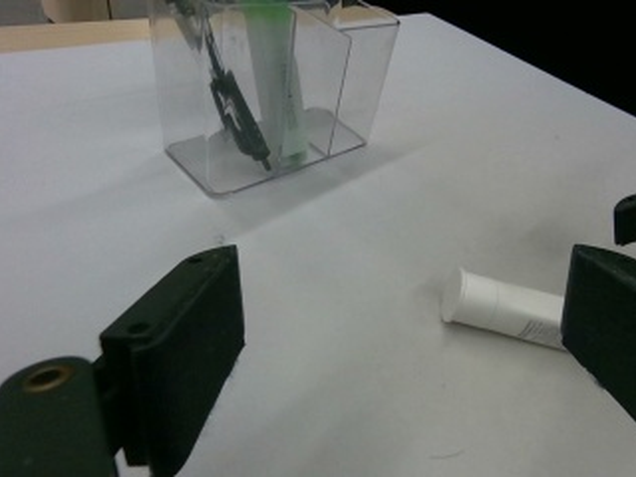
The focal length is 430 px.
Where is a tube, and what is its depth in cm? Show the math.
Position in the image: (503, 305)
Edges: (500, 332), (512, 284)
Apparent size = sqrt((512 - 500)^2 + (332 - 284)^2) = 49 px
Real size ≈ 2.3 cm
Distance = focal length * real size / apparent size = 430 * 2.3 / 49 = 20.2 cm
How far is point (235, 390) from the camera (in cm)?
16.3
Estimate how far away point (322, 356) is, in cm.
18.2
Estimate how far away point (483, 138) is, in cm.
36.4
